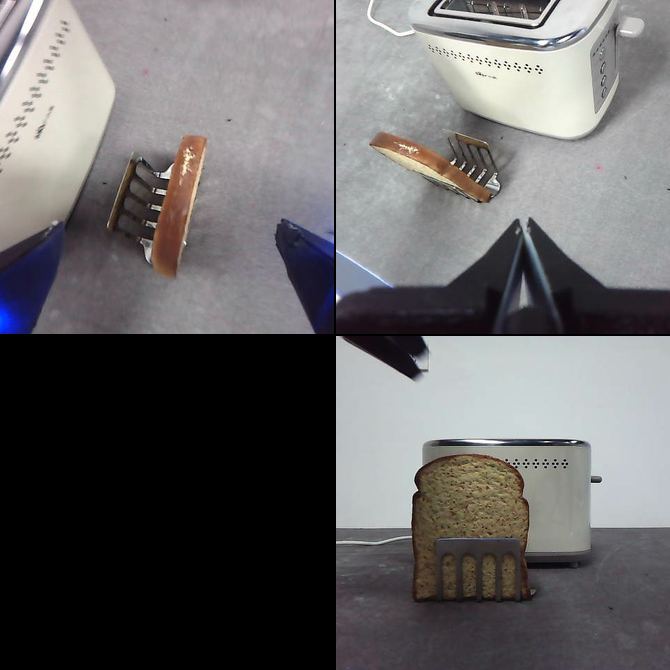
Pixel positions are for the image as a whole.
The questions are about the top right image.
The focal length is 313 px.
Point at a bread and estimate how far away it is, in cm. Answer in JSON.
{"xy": [422, 162], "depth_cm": 33.1}
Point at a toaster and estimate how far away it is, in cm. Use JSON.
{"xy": [525, 77], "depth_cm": 36.5}
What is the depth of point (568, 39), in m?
0.312
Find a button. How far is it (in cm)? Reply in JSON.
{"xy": [603, 67], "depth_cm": 37.8}
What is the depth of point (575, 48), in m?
0.320
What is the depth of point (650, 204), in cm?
39.1
